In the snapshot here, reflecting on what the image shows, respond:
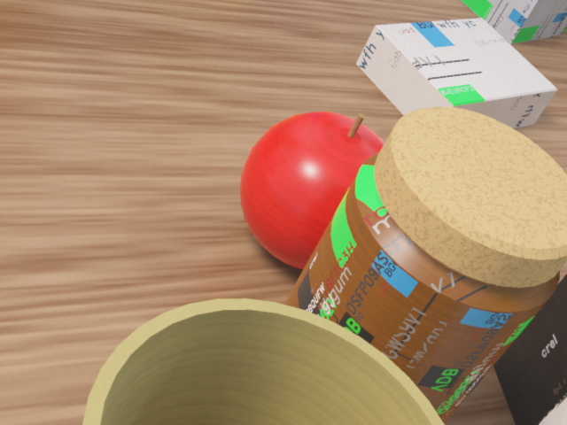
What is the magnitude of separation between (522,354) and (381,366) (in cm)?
18.4

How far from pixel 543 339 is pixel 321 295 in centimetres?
12.2

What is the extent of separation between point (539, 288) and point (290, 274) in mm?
140

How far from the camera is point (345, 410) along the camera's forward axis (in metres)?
0.210

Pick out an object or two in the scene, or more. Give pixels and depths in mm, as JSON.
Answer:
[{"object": "box", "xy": [454, 70], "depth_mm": 499}]

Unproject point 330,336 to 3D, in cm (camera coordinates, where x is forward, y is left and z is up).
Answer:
(20.3, -1.0, -2.7)

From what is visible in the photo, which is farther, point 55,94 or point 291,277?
point 55,94

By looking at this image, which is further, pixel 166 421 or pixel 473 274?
pixel 473 274

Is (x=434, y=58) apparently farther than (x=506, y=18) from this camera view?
No

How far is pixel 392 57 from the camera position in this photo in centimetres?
49.8

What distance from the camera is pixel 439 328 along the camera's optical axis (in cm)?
25.5

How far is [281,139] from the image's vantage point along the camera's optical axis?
1.175 ft

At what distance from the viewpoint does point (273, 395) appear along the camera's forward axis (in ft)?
0.706

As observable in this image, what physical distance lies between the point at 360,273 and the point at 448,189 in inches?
1.36

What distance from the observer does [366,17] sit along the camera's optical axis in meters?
0.565

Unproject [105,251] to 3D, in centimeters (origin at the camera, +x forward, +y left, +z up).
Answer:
(35.4, 6.6, -1.5)

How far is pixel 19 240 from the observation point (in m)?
0.343

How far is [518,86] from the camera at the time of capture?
512mm
